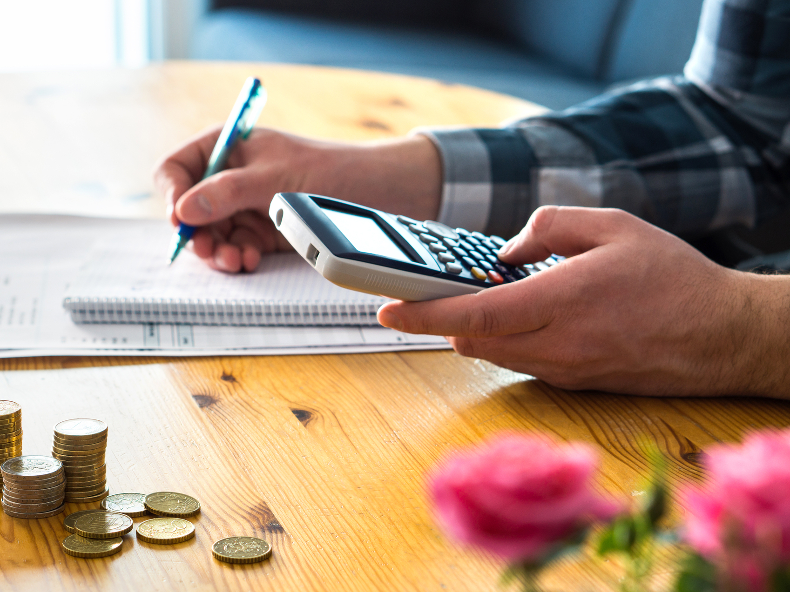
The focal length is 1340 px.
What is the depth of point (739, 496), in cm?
37.0
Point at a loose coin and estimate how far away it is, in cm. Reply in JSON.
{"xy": [242, 549], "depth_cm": 55.0}
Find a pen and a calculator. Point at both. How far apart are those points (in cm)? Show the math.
Pen: pixel (226, 143), depth ≈ 83.5 cm
Calculator: pixel (393, 249), depth ≈ 67.2 cm
Difference in the image plane ≈ 12.0 cm
Depth difference = 83.5 − 67.2 = 16.3 cm
Distance = √(difference in the image plane² + depth difference²) = √(12.0² + 16.3²) = 20.2 cm
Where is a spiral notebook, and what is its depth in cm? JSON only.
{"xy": [205, 288], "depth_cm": 78.8}
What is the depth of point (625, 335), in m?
0.68
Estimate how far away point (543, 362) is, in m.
0.68
